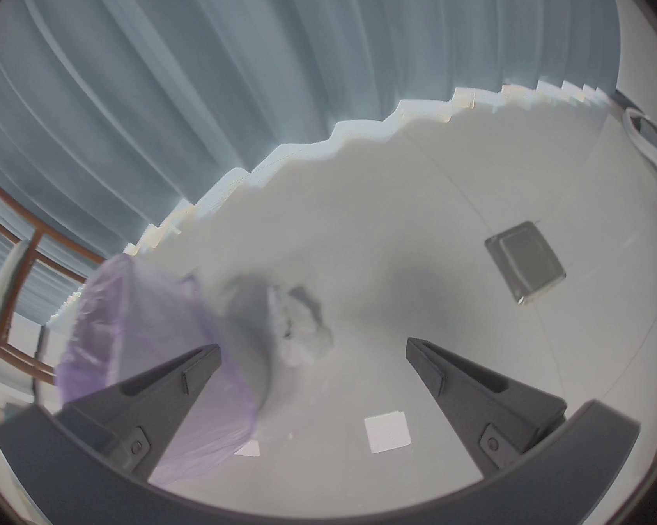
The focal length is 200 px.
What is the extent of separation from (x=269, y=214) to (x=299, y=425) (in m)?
0.429

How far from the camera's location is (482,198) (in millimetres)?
313

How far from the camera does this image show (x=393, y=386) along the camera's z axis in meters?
0.240

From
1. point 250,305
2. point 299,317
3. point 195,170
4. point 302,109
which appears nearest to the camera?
point 299,317

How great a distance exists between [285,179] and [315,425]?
537 millimetres

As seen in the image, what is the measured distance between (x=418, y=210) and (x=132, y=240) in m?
0.971

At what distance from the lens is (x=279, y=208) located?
0.463m

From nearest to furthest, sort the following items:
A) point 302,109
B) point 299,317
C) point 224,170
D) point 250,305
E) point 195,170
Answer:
point 299,317
point 250,305
point 302,109
point 195,170
point 224,170

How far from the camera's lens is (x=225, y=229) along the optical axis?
490 mm

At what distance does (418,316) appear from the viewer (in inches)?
10.72

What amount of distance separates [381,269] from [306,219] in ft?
0.635

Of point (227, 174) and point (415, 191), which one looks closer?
point (415, 191)

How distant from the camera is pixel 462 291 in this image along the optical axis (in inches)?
10.44

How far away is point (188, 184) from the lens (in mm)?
503

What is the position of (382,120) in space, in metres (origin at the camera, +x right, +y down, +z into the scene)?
(0.151, -0.377, 0.459)

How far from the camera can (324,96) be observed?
42.3cm

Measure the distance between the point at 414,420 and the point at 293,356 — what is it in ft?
0.593

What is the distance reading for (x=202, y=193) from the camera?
553 millimetres

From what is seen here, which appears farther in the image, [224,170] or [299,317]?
[224,170]

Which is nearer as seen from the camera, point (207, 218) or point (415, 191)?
point (415, 191)

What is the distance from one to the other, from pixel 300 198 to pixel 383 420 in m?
0.448

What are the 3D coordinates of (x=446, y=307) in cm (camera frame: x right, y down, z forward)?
(16.8, 6.5, 26.4)

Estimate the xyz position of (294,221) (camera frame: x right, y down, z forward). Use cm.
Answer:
(-7.3, -8.9, 42.8)
